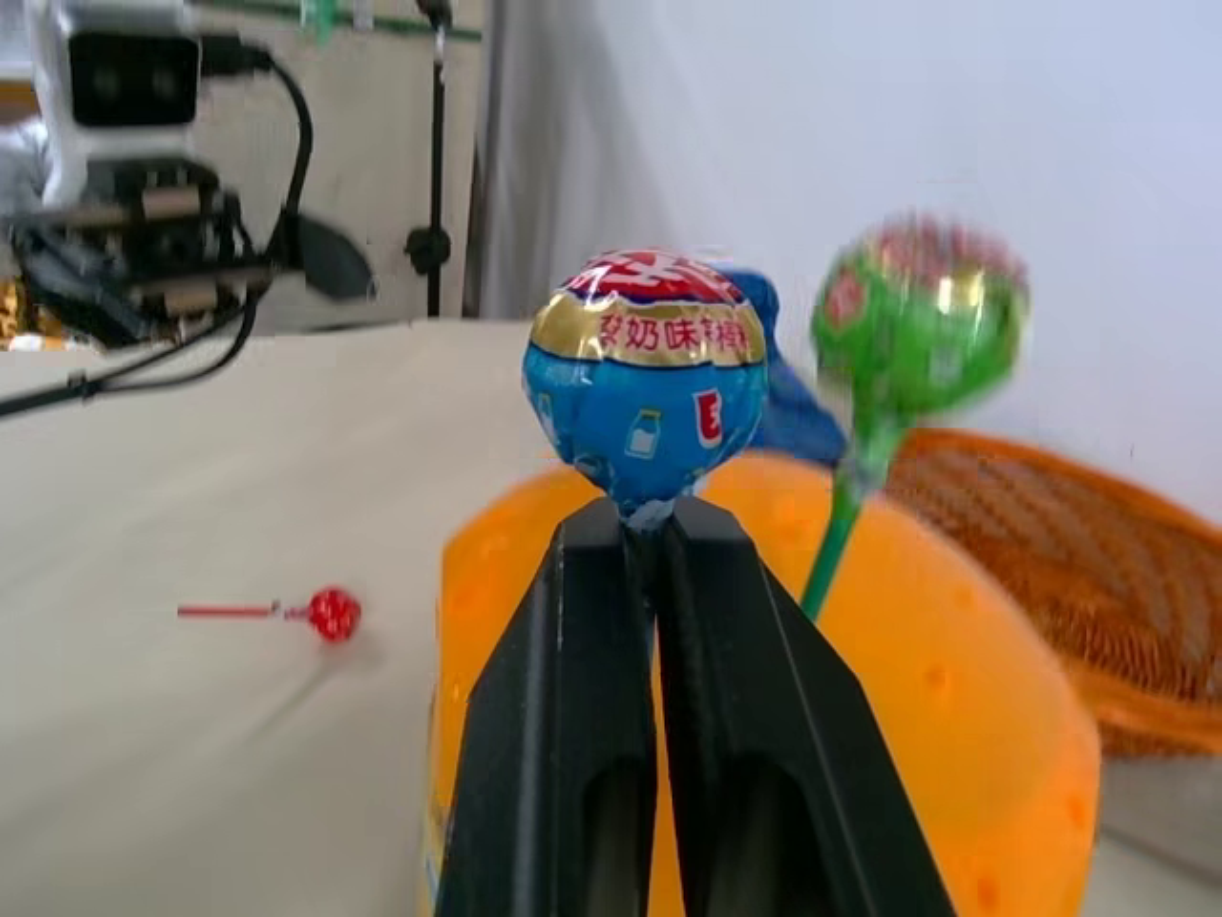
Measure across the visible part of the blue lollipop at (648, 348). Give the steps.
Physical span ≈ 3.1 cm
Edge pixels: (586, 263), (729, 460)
Apparent span = √((729 - 586)² + (460 - 263)²) = 243 px
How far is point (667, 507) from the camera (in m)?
0.089
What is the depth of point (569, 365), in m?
0.087
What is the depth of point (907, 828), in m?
0.059
